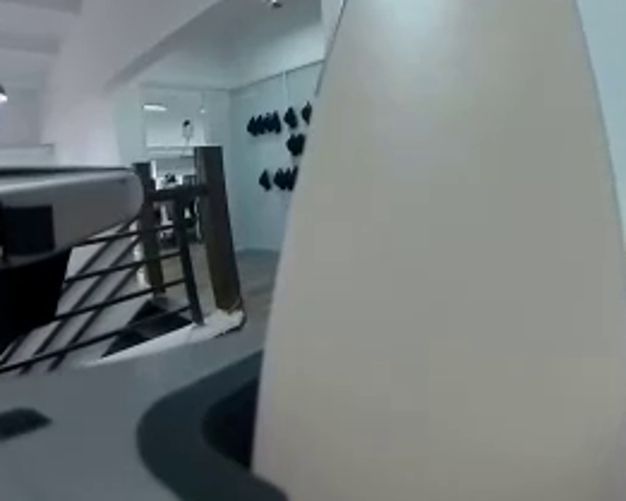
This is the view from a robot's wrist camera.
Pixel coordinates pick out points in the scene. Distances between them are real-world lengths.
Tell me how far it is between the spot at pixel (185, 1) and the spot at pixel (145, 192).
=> 2.92 m
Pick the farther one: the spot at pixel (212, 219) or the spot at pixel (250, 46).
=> the spot at pixel (250, 46)
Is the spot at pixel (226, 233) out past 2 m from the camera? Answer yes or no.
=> yes
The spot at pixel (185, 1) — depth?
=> 2.36 m
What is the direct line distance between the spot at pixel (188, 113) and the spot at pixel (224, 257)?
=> 3.69 m
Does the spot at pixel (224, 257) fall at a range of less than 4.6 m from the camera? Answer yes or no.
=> yes
